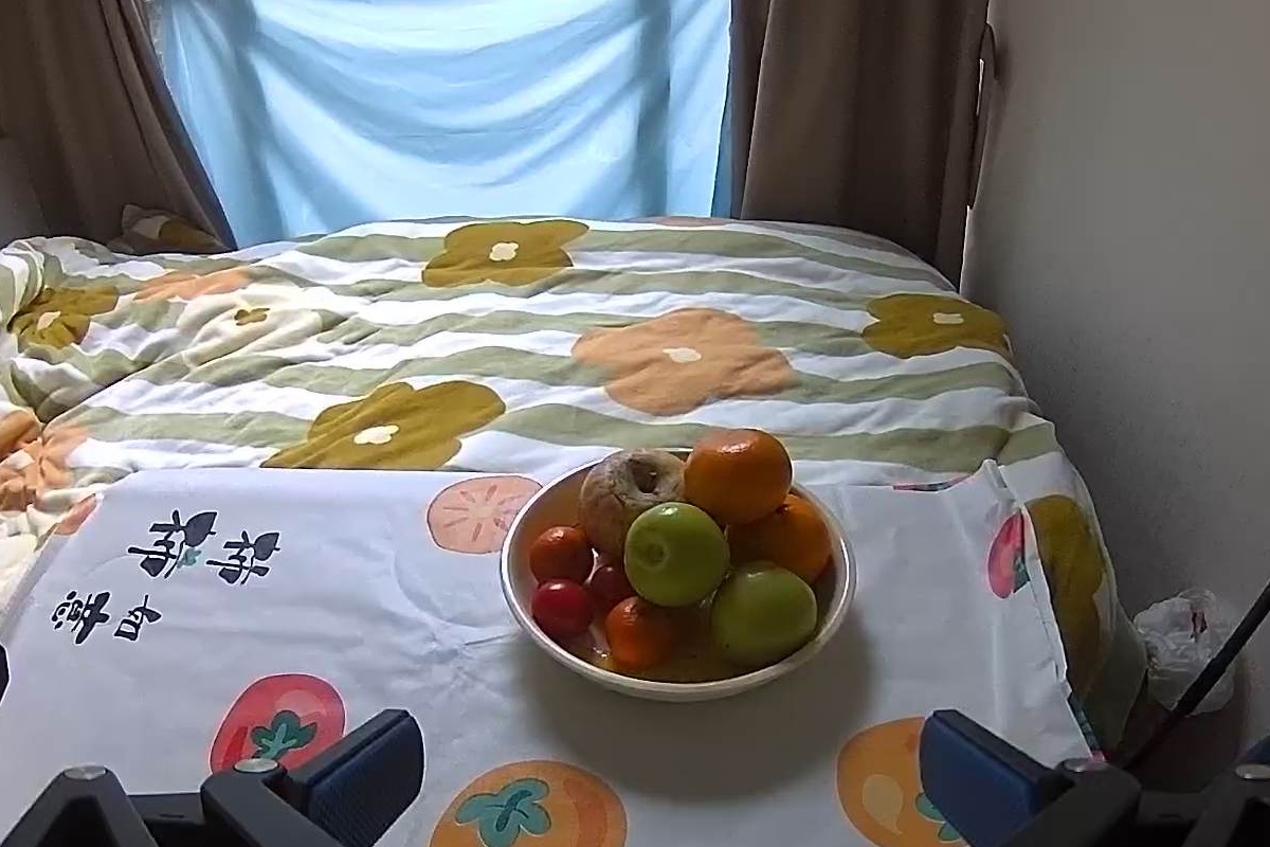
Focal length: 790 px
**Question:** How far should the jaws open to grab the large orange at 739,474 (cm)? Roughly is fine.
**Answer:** Approximately 6 centimeters.

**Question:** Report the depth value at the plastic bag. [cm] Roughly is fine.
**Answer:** Approximately 78 centimeters.

